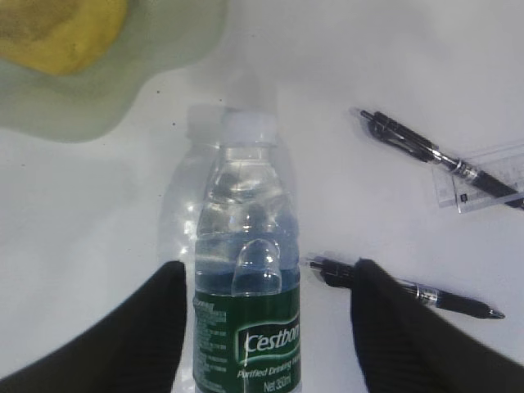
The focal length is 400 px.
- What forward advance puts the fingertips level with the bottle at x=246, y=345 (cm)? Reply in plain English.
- 5.8 cm along the approach axis.
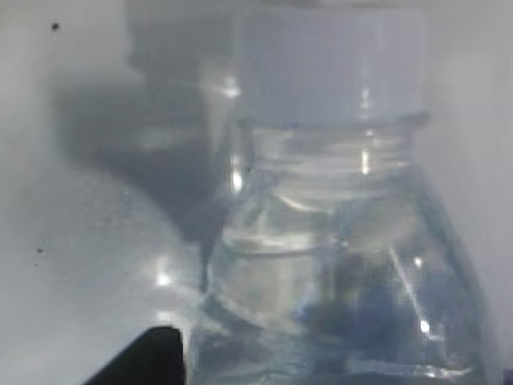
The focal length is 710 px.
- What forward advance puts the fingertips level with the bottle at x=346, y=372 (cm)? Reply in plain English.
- 2.2 cm along the approach axis.
